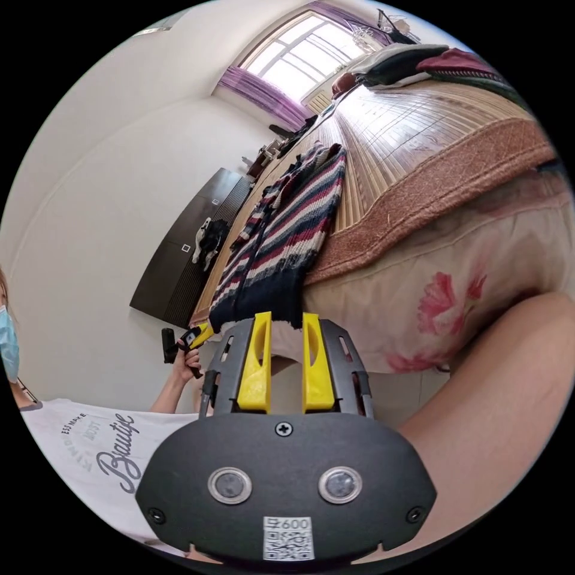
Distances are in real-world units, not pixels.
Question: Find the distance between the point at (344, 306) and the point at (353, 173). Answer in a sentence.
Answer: The 3D distance between the point at (344, 306) and the point at (353, 173) comes to 23.8 centimeters.

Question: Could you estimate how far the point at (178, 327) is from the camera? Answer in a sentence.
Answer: The point at (178, 327) sits 158.8 centimeters from the camera.

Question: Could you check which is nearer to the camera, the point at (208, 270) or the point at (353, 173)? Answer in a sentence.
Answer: Checking the point at (208, 270) against the point at (353, 173), the one with less depth is the point at (353, 173).

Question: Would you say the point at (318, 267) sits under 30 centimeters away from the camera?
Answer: Yes.

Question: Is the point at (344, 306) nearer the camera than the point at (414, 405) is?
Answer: Yes.

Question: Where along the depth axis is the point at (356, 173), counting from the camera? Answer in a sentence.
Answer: The depth of the point at (356, 173) is 22.6 centimeters.

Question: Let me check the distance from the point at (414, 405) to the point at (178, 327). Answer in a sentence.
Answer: Taking depth into account, the point at (414, 405) and the point at (178, 327) are 202.7 centimeters apart.

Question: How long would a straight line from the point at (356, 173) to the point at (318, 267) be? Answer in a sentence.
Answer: A straight line from the point at (356, 173) to the point at (318, 267) would be 18.1 centimeters long.

